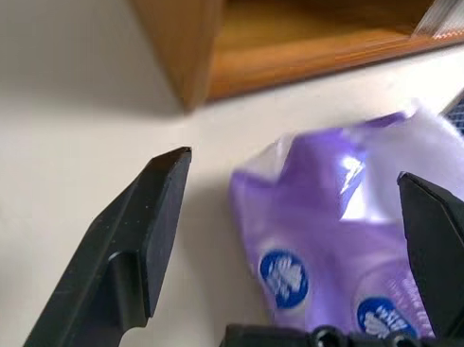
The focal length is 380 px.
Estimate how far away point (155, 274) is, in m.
0.078
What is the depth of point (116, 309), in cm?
7.1
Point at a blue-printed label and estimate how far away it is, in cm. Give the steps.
Position in the image: (284, 275)
Edge pixels: (271, 250), (300, 304)
Size in the image = √((300 − 271)² + (304 − 250)²) = 61 px
Real size ≈ 2.3 cm
Distance from the camera = focal length × real size ÷ size in the image = 380 × 2.3 ÷ 61 = 14.3 cm
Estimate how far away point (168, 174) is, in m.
0.089
